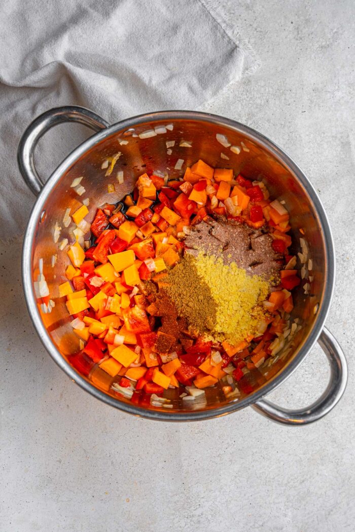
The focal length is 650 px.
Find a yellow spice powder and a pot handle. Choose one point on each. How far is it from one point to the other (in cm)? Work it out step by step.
Yellow spice powder: pixel (233, 298), depth ≈ 55.2 cm
Pot handle: pixel (326, 395), depth ≈ 50.2 cm
Gap across the image ≈ 10.0 cm
Depth gap = 55.2 − 50.2 = 5.0 cm
Straight-line distance = √(gap across the image² + depth gap²) = √(10.0² + 5.0²) = 11.2 cm
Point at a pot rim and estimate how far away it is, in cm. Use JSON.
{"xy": [300, 349], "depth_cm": 49.9}
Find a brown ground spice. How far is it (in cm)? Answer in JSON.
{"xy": [191, 296], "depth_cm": 55.4}
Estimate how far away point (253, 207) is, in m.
0.573
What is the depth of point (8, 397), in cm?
59.7
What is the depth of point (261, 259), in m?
0.564
